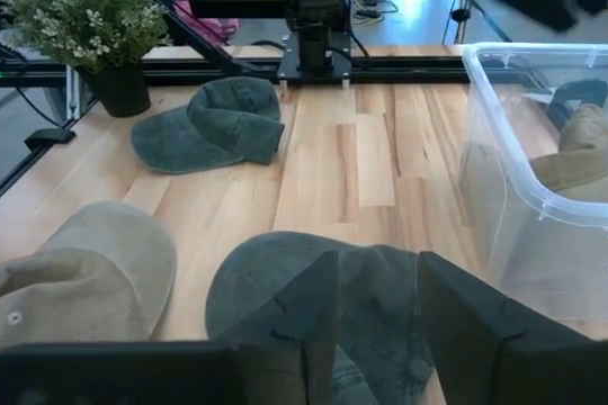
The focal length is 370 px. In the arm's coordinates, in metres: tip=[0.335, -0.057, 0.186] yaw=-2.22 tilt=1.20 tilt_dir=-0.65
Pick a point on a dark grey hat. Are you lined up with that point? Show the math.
Dark grey hat: at (381, 341)
Spot straight below the gripper: below the picture
Gap right in the picture: about 0.016 m
Gap up in the picture: about 0.075 m
Picture right, in the arm's axes = (cos(yaw), sin(yaw)) = (cos(-2.22), sin(-2.22)) = (-0.605, -0.797)
Picture up, in the arm's axes = (-sin(yaw), cos(yaw)) = (0.797, -0.605)
Move = gap right * picture right + gap up * picture up = 0.016 * (-0.605, -0.797) + 0.075 * (0.797, -0.605) = (0.050, -0.058) m
New position = tip + move = (0.335, -0.057) + (0.050, -0.058) = (0.385, -0.115) m
Length of the move = sqrt(0.050^2 + (-0.058)^2) = 0.077 m
Lined up (within 0.02 m)? 0.077 >= 0.02, so no
